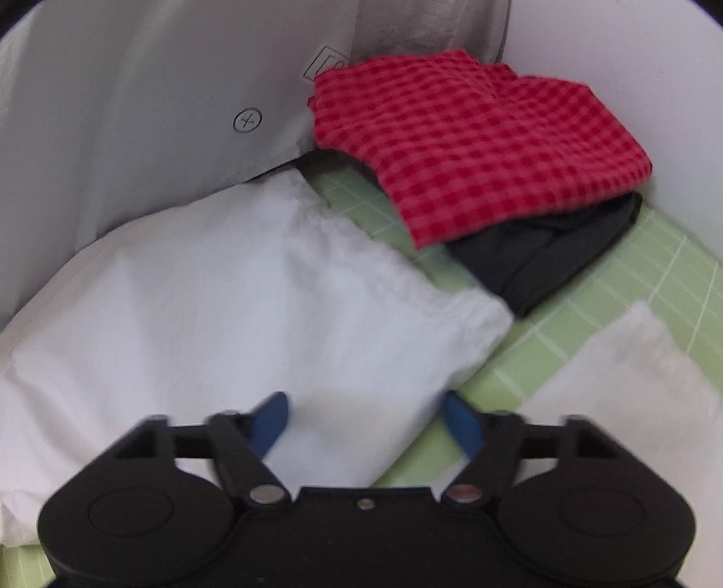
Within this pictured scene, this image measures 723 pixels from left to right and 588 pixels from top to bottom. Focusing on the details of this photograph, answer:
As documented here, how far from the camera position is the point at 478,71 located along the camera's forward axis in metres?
0.247

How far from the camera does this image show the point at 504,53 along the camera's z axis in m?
0.307

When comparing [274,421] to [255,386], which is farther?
[255,386]

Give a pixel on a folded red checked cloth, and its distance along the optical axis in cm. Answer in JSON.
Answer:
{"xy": [479, 145], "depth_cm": 20.3}

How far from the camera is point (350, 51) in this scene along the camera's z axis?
0.252 m

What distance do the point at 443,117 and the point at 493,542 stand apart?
0.261 meters

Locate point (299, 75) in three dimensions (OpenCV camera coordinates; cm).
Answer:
(-6.5, -22.1, 25.1)

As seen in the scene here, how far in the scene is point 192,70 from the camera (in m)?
0.193

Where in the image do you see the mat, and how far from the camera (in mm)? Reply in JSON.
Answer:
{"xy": [633, 281], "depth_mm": 197}

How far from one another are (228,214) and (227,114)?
0.096 metres

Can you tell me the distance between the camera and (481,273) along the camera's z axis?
19.9cm

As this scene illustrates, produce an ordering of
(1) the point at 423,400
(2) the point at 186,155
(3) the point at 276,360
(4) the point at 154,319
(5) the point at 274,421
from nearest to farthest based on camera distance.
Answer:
(5) the point at 274,421
(1) the point at 423,400
(3) the point at 276,360
(4) the point at 154,319
(2) the point at 186,155

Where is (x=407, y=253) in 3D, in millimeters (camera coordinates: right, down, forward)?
(27, -42, 237)

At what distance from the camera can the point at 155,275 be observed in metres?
0.240

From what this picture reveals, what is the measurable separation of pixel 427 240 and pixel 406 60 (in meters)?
0.194

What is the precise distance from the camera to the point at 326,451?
0.133 metres

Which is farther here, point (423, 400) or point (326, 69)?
point (326, 69)

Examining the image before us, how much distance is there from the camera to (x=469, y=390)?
6.50 inches

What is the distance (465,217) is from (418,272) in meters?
0.045

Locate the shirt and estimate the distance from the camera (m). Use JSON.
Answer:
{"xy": [235, 308], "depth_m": 0.211}
